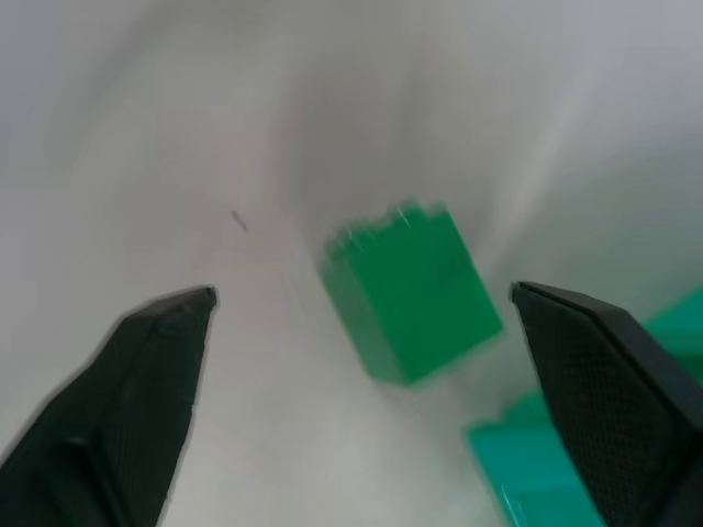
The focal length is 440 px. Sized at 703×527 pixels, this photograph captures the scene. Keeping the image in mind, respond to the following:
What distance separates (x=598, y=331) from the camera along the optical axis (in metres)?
0.07

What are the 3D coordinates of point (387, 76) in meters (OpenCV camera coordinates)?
(0.015, -0.069, 0.161)

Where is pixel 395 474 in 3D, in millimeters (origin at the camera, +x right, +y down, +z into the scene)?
(15, 63, 127)

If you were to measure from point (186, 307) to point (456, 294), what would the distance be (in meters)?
0.07

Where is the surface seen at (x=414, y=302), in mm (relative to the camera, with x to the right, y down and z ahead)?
(17, 10, 109)

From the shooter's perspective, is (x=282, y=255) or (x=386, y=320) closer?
(x=386, y=320)

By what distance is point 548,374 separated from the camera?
0.09m

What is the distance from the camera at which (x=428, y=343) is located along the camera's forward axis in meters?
0.11

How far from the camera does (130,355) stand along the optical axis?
0.07 metres

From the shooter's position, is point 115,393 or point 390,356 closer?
point 115,393

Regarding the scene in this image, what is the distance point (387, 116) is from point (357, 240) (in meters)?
0.07

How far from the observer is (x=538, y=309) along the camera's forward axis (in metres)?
0.09

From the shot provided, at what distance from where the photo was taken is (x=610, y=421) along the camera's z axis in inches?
2.68

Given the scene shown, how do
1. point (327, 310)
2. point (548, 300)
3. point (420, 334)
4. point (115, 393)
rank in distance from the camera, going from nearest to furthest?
1. point (115, 393)
2. point (548, 300)
3. point (420, 334)
4. point (327, 310)

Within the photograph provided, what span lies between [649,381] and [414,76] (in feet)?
0.45

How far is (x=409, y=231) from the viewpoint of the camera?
4.42 inches

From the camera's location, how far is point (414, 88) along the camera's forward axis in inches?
6.41

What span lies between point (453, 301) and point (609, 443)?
0.162ft

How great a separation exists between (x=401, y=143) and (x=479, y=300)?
70 millimetres

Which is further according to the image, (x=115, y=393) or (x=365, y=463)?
(x=365, y=463)

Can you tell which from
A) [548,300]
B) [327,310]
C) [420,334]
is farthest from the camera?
[327,310]

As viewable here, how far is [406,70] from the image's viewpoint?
0.536ft
